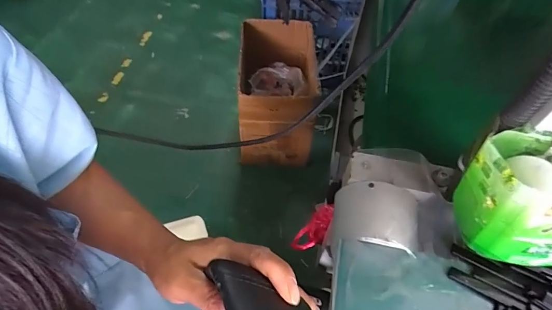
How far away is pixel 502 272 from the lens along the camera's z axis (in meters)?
0.322

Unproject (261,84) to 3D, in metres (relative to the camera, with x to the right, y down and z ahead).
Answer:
(-0.060, -0.285, 1.353)

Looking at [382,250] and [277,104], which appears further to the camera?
[277,104]

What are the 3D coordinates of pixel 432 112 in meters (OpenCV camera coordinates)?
(0.754, -0.206, 1.608)

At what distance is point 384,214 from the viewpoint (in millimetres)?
350

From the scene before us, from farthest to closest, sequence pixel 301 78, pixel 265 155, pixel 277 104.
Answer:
1. pixel 301 78
2. pixel 265 155
3. pixel 277 104

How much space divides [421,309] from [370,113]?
129.5cm

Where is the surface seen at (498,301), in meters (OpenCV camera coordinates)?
(0.207, 0.136, 0.310)

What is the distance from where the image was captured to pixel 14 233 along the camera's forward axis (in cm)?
19.6

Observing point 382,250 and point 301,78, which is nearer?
point 382,250

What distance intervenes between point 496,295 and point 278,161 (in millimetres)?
969

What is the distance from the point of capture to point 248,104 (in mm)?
1048

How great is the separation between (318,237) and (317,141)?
0.937 meters

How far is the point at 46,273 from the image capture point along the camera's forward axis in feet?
0.687

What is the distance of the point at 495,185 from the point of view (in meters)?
0.258

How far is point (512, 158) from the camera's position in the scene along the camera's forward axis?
293 millimetres

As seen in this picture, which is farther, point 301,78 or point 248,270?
point 301,78

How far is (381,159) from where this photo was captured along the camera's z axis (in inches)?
15.43

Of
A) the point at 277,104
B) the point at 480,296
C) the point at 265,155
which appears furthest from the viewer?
the point at 265,155

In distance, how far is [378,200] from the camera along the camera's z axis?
359mm

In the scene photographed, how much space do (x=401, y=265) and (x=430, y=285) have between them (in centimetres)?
3.0

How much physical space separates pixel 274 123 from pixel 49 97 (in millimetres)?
862

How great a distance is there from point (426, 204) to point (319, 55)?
1.515m
